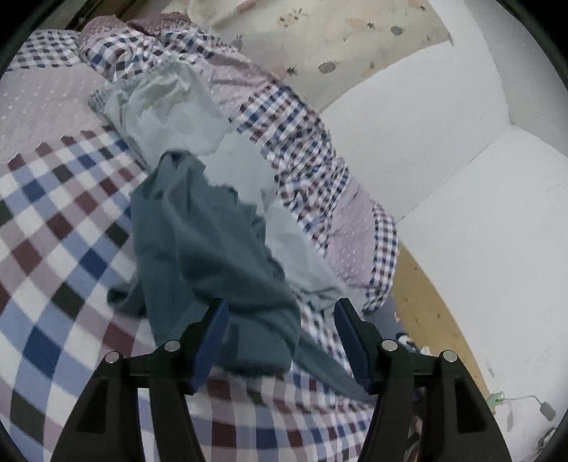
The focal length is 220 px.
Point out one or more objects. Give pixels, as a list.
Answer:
- checked quilt [53, 220]
- teal garment [212, 256]

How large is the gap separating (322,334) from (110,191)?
0.473 metres

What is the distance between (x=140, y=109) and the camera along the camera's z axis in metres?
0.263

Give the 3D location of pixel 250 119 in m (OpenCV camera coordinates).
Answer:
(-0.089, -0.375, 0.563)

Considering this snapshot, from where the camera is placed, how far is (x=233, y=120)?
1.739ft

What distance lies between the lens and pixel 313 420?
23.0 centimetres

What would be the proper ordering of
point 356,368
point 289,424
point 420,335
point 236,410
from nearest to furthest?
point 356,368 → point 236,410 → point 289,424 → point 420,335

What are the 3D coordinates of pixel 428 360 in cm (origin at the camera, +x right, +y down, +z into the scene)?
(6.2, 4.7, 6.6)

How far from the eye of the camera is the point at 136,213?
0.579 feet

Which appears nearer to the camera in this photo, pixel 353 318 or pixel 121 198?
pixel 353 318

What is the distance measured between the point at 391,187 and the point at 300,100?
945mm

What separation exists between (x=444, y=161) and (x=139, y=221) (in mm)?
1849

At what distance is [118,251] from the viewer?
6.67 inches

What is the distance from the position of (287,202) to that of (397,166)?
105.1 centimetres

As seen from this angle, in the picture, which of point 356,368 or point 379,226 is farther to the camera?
point 379,226

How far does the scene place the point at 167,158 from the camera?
235mm

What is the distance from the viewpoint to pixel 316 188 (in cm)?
80.0

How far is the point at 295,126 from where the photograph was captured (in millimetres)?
669
